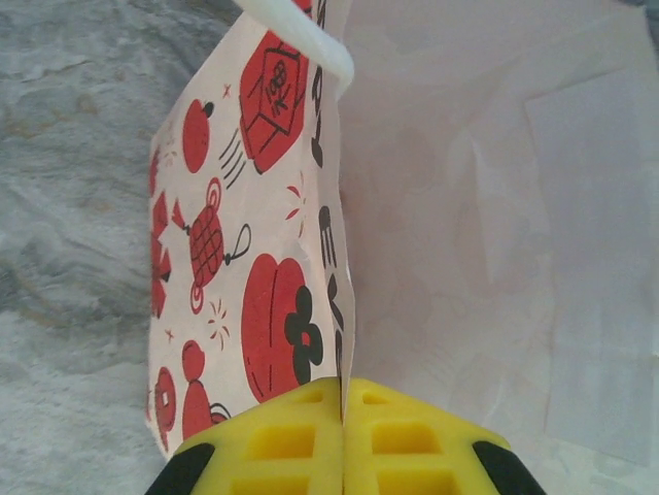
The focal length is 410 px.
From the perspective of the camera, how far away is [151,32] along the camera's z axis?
1.029 ft

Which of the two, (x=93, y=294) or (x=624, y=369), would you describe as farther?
(x=93, y=294)

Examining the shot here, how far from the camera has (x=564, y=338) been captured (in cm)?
27.3

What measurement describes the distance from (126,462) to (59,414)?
2.25 inches

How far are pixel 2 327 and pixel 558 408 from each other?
36.6 cm

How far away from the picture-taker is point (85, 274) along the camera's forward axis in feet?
0.928

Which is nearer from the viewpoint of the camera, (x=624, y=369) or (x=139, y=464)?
(x=624, y=369)

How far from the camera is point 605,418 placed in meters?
0.252

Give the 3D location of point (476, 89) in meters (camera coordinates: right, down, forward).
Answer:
(0.108, -0.121, 0.306)

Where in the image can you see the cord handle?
(309, 41)

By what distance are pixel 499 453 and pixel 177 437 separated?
214mm

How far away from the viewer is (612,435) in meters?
0.249

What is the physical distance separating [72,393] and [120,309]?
6.3cm

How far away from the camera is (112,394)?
28.5 centimetres

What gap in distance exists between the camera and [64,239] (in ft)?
0.914

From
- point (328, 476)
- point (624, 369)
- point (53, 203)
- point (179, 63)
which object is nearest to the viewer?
point (328, 476)

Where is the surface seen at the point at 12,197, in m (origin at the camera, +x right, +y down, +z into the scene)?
(-0.216, -0.034, 0.268)

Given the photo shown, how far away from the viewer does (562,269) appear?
11.16 inches
